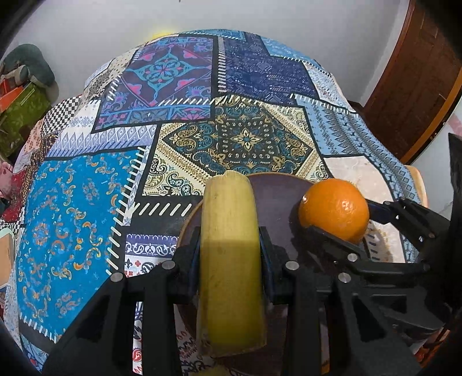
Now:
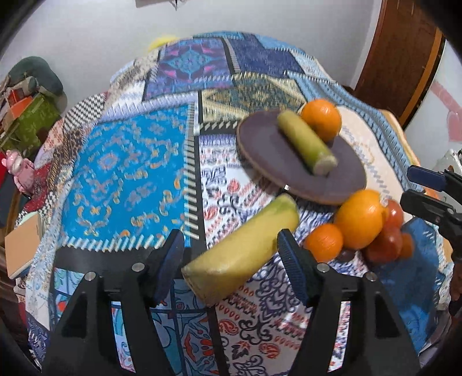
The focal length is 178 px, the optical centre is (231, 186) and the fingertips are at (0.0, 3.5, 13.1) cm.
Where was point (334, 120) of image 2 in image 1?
[359, 220]
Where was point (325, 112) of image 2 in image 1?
[346, 210]
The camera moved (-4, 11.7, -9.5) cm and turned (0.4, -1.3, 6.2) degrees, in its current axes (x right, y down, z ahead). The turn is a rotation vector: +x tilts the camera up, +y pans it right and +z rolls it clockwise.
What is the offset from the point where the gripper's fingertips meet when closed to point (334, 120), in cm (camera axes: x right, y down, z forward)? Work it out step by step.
Same point in image 1: (359, 220)
Lens distortion: too large to triangulate
Depth: about 21.7 cm
Right of the camera: about 15.2 cm
Down from the camera: about -9.7 cm
Offset = (right, down, depth) - fingertips = (15.2, -9.7, 21.7) - (0.0, 3.5, 13.1) = (15.2, -13.2, 8.6) cm
If I closed now, would that point be between the fingertips? no
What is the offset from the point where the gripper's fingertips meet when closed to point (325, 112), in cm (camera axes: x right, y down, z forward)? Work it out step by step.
Same point in image 1: (346, 210)
Lens distortion: too large to triangulate
Depth: about 21.8 cm
Right of the camera: about 13.7 cm
Down from the camera: about -10.8 cm
Offset = (right, down, depth) - fingertips = (13.7, -10.8, 21.8) - (0.0, 3.5, 13.1) = (13.7, -14.3, 8.7) cm
If I closed now, would that point be between the fingertips? no
